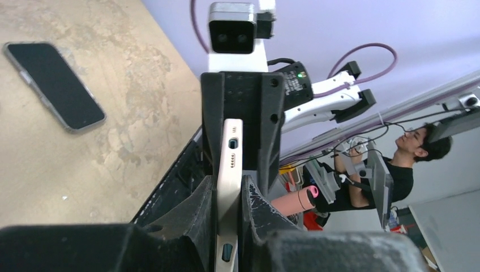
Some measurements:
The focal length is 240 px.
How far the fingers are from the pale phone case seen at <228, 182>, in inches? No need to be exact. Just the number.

1

